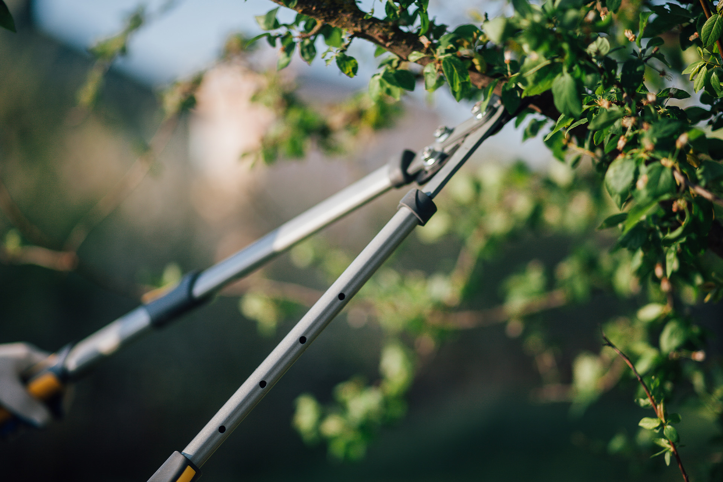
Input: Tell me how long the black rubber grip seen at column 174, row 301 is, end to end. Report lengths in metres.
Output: 0.059 m end to end.
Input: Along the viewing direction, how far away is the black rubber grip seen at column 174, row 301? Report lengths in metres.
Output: Close to 0.408 m.
